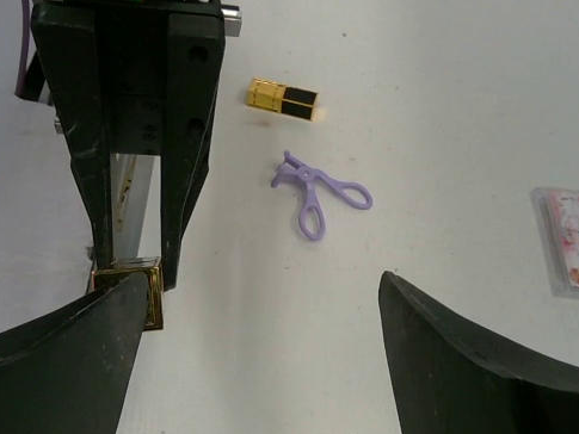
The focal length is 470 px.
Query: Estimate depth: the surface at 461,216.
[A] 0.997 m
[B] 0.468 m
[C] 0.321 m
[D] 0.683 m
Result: [B]
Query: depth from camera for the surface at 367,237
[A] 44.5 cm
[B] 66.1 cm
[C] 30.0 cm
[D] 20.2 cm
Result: [A]
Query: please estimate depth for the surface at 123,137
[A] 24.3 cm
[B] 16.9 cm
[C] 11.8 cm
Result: [A]
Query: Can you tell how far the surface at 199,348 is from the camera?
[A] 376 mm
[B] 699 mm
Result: [A]
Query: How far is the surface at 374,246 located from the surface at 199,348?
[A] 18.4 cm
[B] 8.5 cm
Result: [A]
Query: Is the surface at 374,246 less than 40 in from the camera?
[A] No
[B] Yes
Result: [B]
